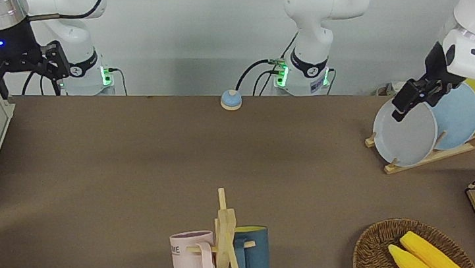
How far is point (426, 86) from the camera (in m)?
0.709
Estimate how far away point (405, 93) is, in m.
0.718
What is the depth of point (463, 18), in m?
0.605
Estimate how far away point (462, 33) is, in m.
0.615
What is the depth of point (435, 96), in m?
0.795
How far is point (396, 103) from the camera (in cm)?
74.2
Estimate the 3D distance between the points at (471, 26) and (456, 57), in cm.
4.8
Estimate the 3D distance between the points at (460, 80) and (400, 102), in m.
0.098
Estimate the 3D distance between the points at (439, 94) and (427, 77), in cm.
10.9
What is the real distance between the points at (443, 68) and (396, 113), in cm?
12.0
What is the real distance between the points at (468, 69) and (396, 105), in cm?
14.8
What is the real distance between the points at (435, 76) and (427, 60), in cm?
3.3
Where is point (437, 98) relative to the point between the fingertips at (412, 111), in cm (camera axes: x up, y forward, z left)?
2.4, -1.0, -4.3
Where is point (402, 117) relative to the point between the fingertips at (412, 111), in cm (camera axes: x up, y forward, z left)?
-1.6, -3.3, 3.8
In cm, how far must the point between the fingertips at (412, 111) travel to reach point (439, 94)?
5.5
